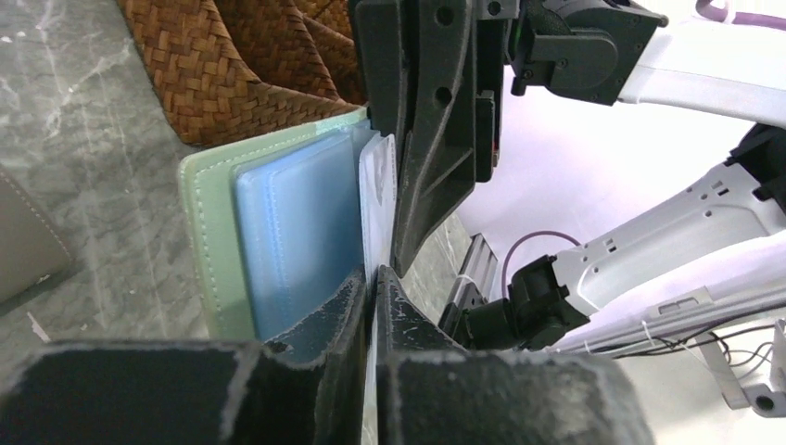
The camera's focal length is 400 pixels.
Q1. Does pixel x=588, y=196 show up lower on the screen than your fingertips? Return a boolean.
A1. False.

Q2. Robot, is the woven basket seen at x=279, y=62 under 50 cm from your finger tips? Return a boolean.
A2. true

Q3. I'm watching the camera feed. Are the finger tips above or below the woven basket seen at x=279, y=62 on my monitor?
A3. Below.

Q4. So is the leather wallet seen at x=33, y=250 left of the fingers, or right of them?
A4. Left!

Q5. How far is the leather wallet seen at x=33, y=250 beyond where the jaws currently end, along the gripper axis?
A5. Approx. 1.9 cm.

